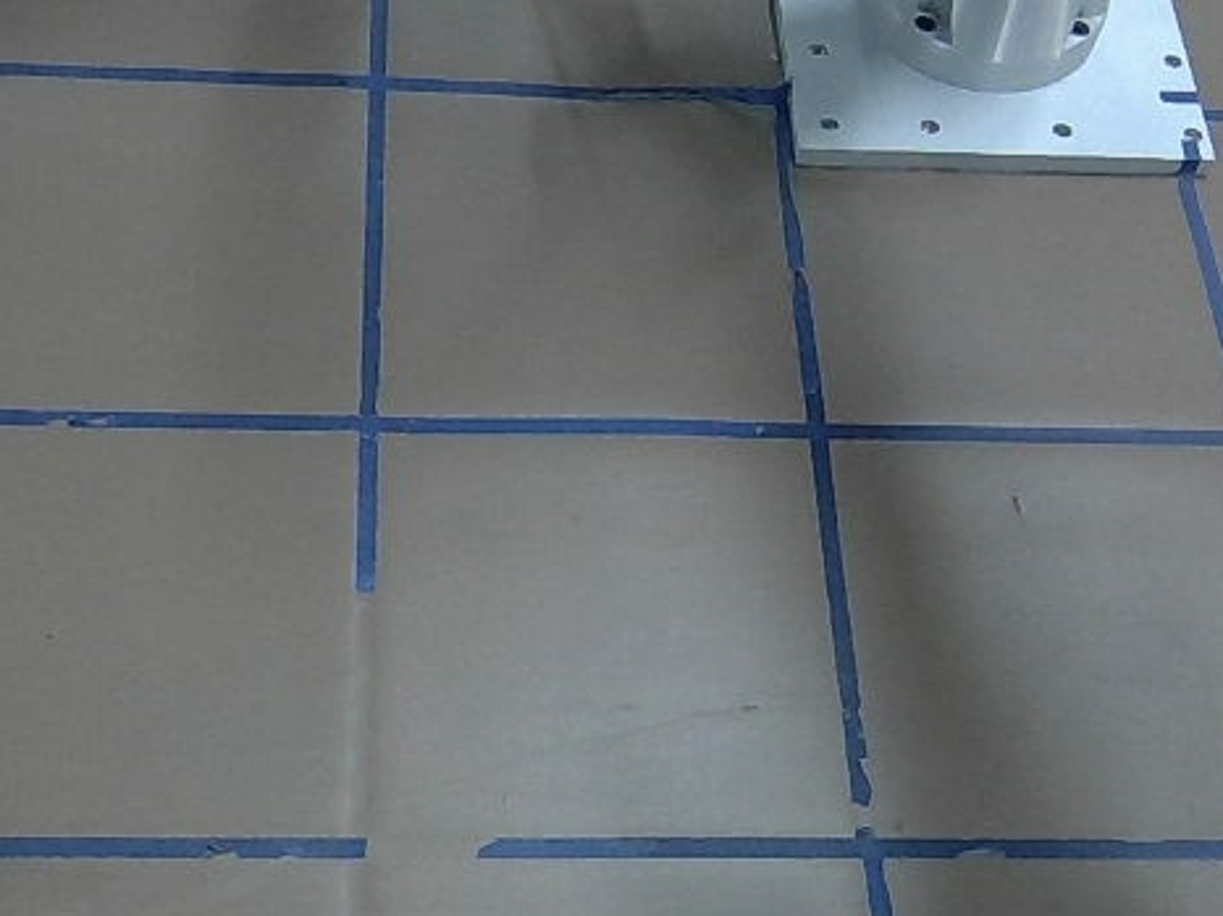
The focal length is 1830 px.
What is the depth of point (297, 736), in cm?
87.6
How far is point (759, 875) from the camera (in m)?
0.856
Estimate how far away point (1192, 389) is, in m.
1.002
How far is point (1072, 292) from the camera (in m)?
1.037
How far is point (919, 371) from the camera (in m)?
1.002
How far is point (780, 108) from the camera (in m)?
1.089
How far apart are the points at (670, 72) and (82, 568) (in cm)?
46.9
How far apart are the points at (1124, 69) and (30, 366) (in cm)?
66.7
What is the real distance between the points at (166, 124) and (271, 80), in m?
0.070
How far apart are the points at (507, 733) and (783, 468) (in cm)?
21.3
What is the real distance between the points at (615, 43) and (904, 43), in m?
0.174
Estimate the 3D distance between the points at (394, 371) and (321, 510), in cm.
9.5
